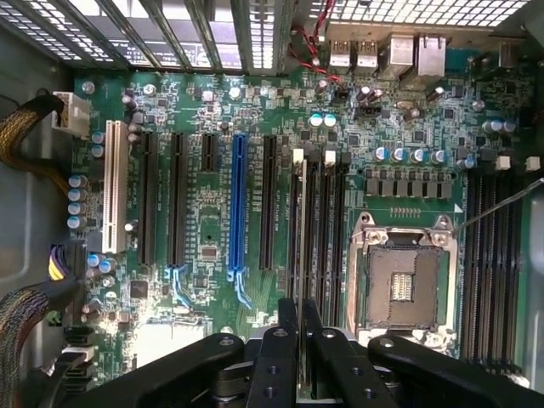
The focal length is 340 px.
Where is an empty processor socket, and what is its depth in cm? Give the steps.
Pixel: (399, 285)
Endpoints: (401, 329), (405, 246)
Size in the image = sqrt((405 - 401)^2 + (329 - 246)^2) = 83 px
Real size: about 5.8 cm
Distance from the camera = focal length * real size / size in the image = 340 * 5.8 / 83 = 23.8 cm
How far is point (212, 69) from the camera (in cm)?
22.4
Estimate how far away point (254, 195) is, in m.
0.231
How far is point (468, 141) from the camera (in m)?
0.233
